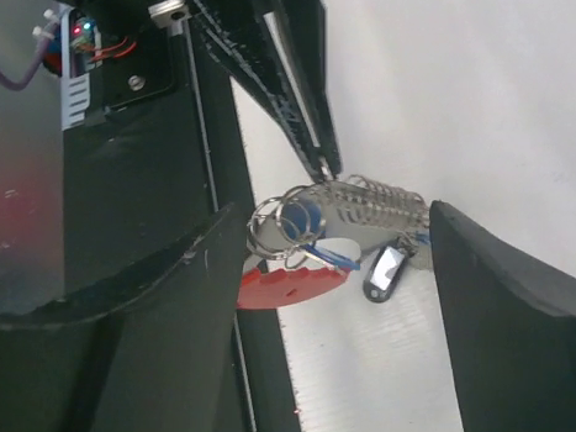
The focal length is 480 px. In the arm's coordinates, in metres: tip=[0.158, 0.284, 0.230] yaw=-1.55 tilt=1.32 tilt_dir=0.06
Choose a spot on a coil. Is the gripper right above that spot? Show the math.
Coil: at (363, 201)
Spot straight below the gripper: (384, 307)
Error right in the picture ≈ 0.002 m
Error up in the picture ≈ 0.024 m
Picture right, in the arm's axes = (cos(yaw), sin(yaw)) = (cos(-1.55), sin(-1.55)) = (0.021, -1.000)
Picture up, in the arm's axes = (-sin(yaw), cos(yaw)) = (1.000, 0.021)
Move = error right × picture right + error up × picture up = 0.002 × (0.021, -1.000) + 0.024 × (1.000, 0.021) = (0.024, -0.001) m
Target = tip + move = (0.158, 0.284) + (0.024, -0.001) = (0.182, 0.283) m
Distance to move = √(0.024² + (-0.001)²) = 0.024 m
Lined up (within 0.02 m)? 0.024 ≥ 0.02, so no
